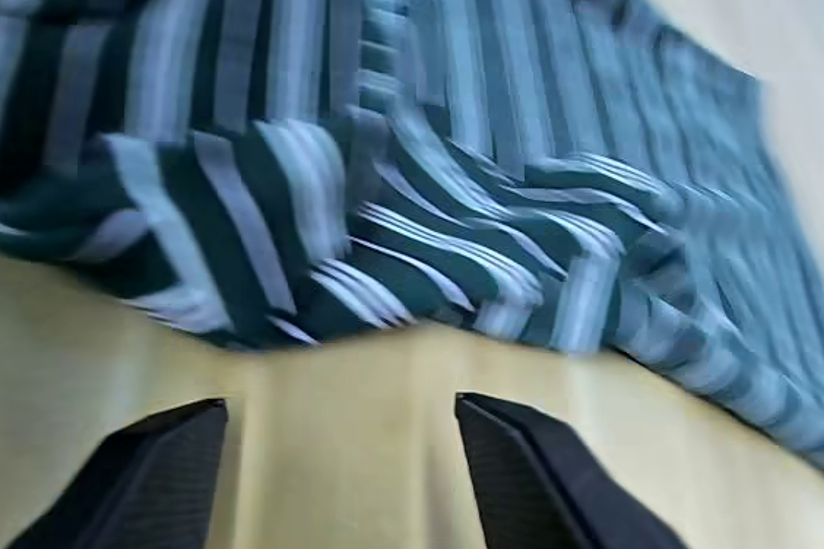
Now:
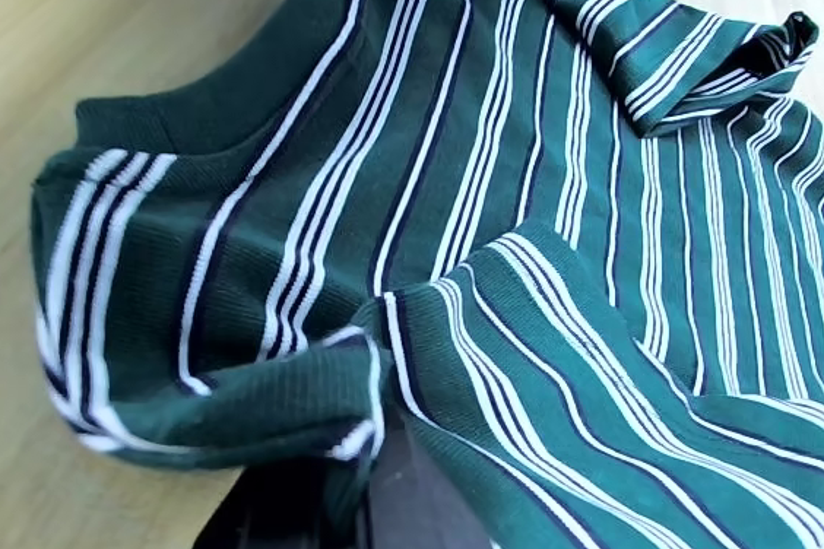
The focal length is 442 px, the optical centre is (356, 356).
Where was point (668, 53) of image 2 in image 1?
out of view
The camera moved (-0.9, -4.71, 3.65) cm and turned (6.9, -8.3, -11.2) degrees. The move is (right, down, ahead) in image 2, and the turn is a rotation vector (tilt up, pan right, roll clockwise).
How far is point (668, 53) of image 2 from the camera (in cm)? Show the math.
In image 1: out of view, so can't triangulate
Depth ~ 20.6 cm
